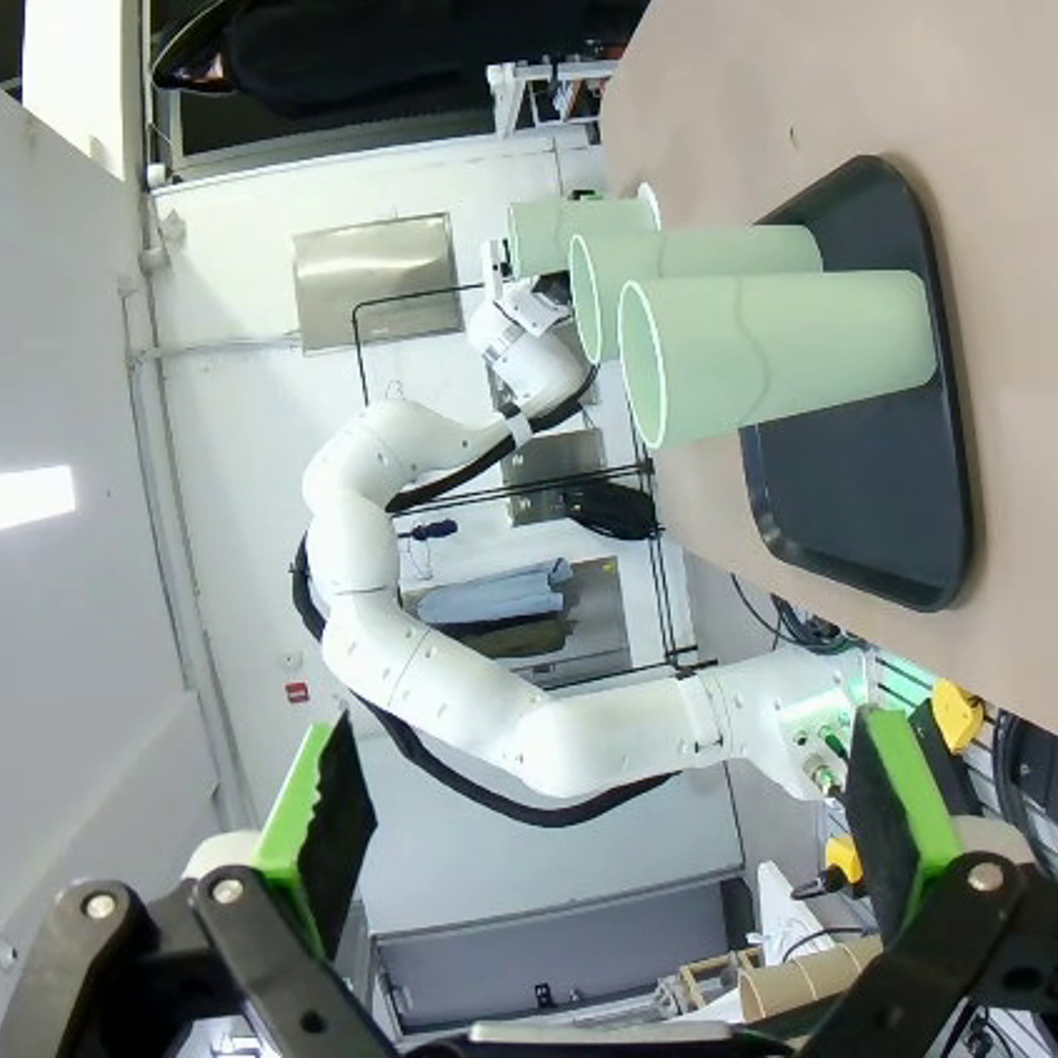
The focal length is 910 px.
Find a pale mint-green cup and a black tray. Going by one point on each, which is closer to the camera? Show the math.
Pale mint-green cup: pixel (724, 351), depth ≈ 42.1 cm
Black tray: pixel (859, 483), depth ≈ 58.3 cm
Compare the depths: 42.1 < 58.3
Answer: pale mint-green cup
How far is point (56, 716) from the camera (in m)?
2.647
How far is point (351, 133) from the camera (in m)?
4.246
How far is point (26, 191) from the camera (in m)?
2.853
